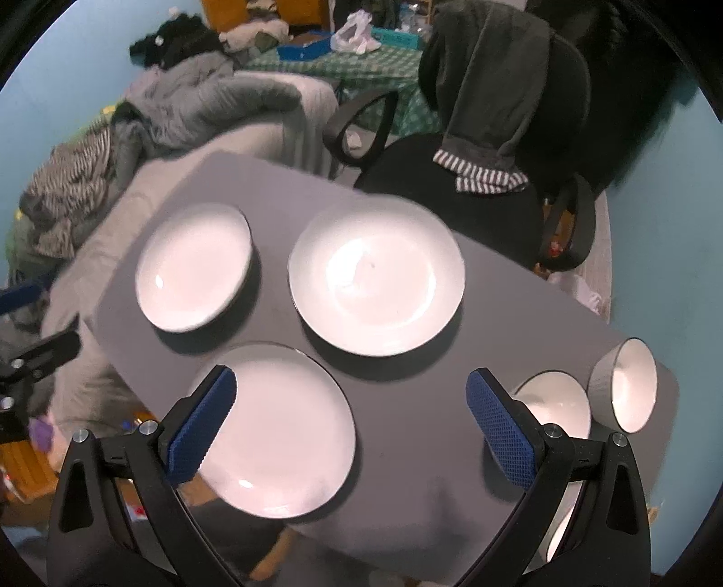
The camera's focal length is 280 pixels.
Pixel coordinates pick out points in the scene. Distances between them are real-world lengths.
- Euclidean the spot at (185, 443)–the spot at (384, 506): 23.5 cm
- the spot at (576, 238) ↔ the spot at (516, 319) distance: 27.0 cm
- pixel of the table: (406, 443)
